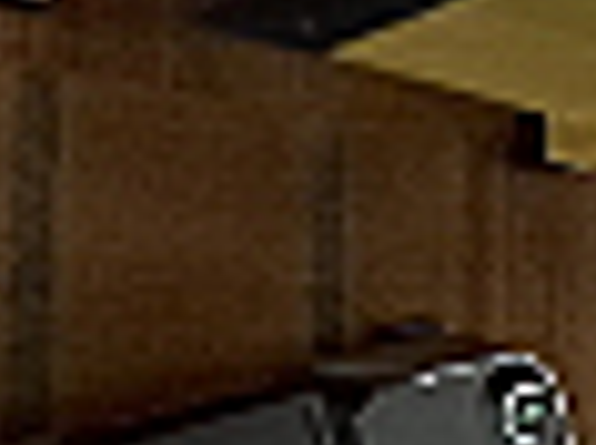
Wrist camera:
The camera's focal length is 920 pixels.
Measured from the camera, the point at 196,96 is 103 centimetres away.
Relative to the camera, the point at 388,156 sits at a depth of 113 centimetres.
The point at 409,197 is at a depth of 114 centimetres.
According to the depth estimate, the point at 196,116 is 102 centimetres from the camera.
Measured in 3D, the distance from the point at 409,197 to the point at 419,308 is 14 centimetres.
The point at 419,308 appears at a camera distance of 113 centimetres.
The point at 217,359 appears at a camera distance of 101 centimetres.
